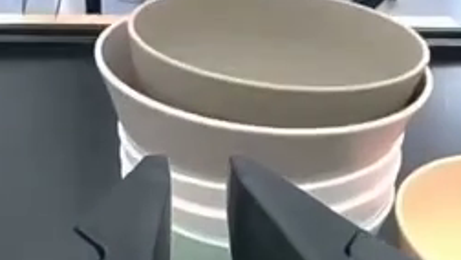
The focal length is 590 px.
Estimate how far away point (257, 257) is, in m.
0.086
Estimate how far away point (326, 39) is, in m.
0.359
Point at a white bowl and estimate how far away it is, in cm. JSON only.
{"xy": [313, 156], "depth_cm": 25.5}
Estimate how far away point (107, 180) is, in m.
0.465
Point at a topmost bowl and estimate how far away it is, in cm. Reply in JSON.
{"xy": [253, 55], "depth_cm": 37.9}
